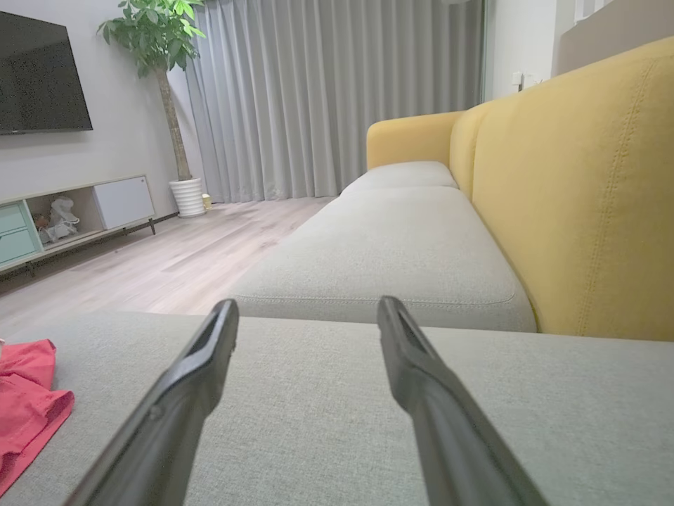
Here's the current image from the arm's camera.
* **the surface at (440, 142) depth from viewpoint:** 2.652 m
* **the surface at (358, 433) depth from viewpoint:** 0.251 m
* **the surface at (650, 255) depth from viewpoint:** 0.433 m
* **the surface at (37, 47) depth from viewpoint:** 2.159 m
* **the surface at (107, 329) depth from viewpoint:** 0.474 m
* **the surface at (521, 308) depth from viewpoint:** 0.572 m
